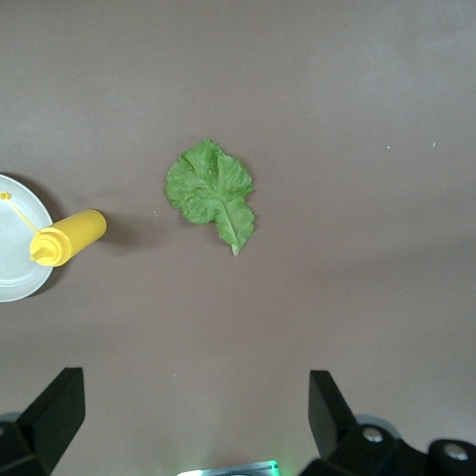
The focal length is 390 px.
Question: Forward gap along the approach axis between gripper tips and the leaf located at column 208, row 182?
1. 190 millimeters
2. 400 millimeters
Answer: 2. 400 millimeters

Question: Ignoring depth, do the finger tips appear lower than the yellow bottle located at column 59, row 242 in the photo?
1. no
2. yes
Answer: 2. yes

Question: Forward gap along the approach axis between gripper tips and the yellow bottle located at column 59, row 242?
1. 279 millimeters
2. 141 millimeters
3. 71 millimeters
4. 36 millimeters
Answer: 1. 279 millimeters

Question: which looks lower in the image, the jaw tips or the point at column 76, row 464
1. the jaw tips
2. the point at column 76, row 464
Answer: 2. the point at column 76, row 464

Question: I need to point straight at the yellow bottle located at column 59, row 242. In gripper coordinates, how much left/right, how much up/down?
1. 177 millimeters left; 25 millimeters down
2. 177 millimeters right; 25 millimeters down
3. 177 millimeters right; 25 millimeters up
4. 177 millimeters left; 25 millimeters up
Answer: 4. 177 millimeters left; 25 millimeters up

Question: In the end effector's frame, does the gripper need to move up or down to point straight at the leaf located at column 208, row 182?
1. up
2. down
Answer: 1. up

